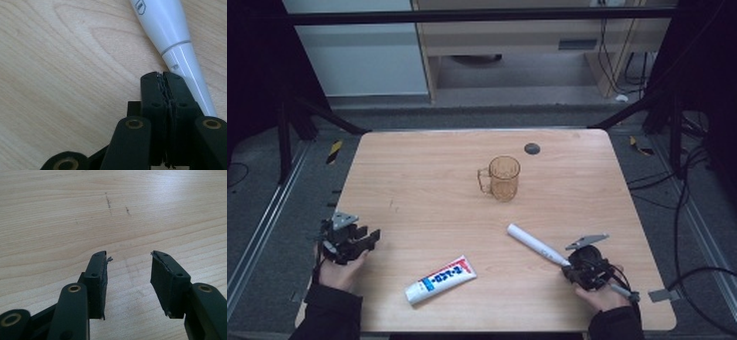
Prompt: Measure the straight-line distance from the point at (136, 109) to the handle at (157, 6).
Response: Straight line: 0.052 meters.

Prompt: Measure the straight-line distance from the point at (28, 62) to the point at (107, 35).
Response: Straight line: 0.049 meters.

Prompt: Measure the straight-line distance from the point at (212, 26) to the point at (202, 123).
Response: Straight line: 0.070 meters.

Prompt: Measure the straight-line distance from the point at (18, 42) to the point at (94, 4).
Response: Straight line: 0.051 meters.

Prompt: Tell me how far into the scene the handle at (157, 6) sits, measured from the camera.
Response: Around 0.101 meters.

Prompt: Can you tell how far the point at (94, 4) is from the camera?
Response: The point at (94, 4) sits about 0.129 meters away.

